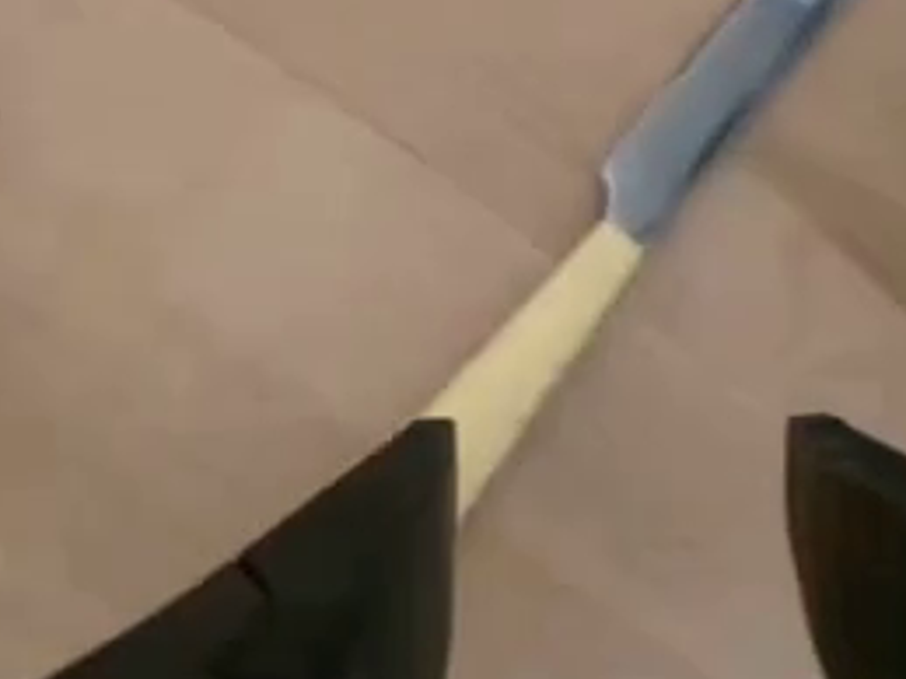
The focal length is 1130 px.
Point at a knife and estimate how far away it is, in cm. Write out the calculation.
Position in the image: (697, 159)
Edges: (632, 128), (699, 178)
Span in pixels = √((699 − 632)² + (178 − 128)²) = 84 px
True span ≈ 1.5 cm
Depth = focal length × true span / span in pixels = 1130 × 1.5 / 84 = 20.2 cm
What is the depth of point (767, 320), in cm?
20.5
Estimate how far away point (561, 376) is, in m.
0.199
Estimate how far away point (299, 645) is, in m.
0.063
